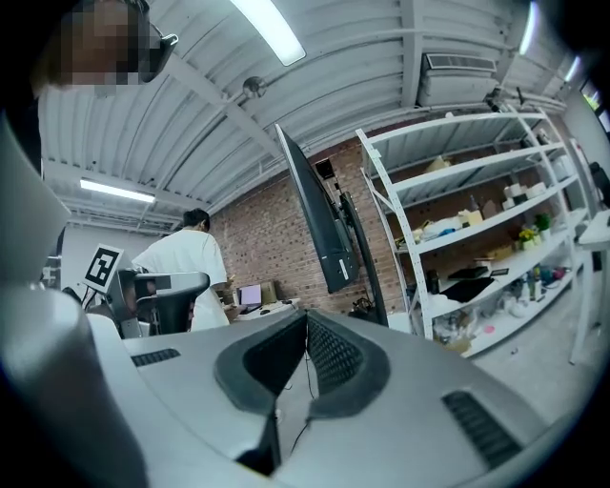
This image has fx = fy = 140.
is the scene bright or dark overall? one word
bright

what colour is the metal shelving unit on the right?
white

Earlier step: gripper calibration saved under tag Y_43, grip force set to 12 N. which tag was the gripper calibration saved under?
The gripper calibration was saved under tag Y_43.

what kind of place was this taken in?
an indoor workshop or office space

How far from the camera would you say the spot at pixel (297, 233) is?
approx. 1.80 metres

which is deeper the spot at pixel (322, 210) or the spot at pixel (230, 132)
the spot at pixel (230, 132)

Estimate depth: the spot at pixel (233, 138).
approx. 1.55 metres

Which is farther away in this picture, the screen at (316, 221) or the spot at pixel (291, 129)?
the spot at pixel (291, 129)

